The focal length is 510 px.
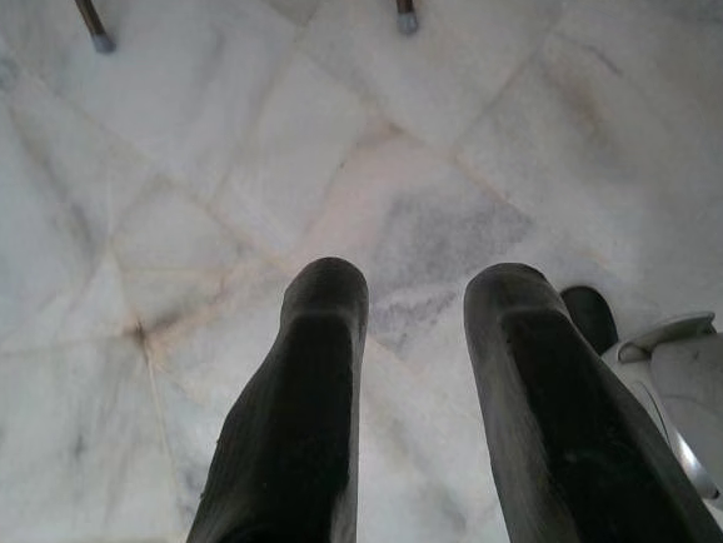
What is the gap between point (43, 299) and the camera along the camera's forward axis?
0.765 meters

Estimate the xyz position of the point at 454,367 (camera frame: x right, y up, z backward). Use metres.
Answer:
(0.113, -0.116, -0.618)

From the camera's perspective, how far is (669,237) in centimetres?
55.8

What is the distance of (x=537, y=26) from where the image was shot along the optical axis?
22.89 inches

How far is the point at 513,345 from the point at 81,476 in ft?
2.803

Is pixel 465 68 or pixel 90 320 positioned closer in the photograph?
pixel 465 68

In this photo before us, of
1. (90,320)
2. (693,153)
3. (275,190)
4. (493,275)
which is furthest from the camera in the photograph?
(90,320)

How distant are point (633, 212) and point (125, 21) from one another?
2.342ft

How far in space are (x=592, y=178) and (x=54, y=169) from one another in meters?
0.738

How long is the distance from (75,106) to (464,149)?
0.560 m

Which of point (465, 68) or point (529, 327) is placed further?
point (465, 68)

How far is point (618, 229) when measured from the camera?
0.570 m

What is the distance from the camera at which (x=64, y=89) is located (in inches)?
29.30

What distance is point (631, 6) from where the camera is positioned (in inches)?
21.93

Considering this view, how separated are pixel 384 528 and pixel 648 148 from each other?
21.93 inches

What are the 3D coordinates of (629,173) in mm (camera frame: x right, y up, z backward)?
(306, 112, -565)

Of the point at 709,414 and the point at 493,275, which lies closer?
the point at 493,275

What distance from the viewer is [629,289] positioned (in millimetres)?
569

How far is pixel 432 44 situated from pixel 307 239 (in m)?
0.285

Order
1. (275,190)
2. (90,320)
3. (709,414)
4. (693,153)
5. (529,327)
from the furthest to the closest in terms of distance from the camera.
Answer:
(90,320) → (275,190) → (693,153) → (709,414) → (529,327)

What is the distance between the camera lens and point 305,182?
0.652m

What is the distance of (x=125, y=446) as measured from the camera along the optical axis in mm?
733

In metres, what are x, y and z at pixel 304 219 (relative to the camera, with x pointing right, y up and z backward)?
(-0.072, 0.067, -0.654)
